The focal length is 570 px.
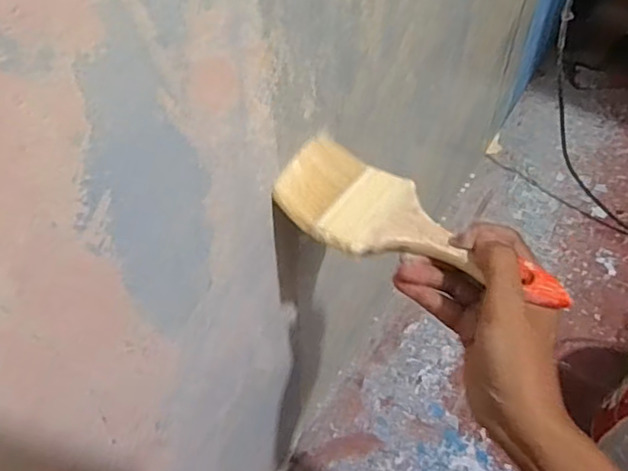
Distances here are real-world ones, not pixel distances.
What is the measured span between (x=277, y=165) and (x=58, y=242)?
0.575ft

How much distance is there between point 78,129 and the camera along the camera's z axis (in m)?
0.224

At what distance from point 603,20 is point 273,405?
3.428 feet

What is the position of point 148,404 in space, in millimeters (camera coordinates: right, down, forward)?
(-109, 111, 372)

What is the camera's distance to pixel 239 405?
521 millimetres

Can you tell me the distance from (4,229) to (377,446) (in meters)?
0.649

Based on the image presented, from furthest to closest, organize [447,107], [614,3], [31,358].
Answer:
[614,3] > [447,107] > [31,358]

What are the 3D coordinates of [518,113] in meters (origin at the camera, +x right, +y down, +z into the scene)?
(0.413, -0.245, 1.146)

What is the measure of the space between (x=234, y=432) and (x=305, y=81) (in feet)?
1.126

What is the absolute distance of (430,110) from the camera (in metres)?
0.662

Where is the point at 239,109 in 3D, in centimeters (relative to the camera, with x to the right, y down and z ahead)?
(-4.2, -7.1, 31.8)

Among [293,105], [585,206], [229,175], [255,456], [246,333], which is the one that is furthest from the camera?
[585,206]

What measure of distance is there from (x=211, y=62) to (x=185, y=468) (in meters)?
0.343

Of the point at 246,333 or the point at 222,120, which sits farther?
the point at 246,333

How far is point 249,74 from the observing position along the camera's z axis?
1.027 feet

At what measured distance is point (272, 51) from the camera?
12.74 inches

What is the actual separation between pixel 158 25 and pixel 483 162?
2.981ft

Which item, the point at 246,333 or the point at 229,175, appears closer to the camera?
the point at 229,175

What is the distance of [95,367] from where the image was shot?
1.000ft

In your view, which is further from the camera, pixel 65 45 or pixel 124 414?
pixel 124 414

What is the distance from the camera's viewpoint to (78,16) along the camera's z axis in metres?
0.202

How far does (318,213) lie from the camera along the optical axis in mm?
395

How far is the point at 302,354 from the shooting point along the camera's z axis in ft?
2.073
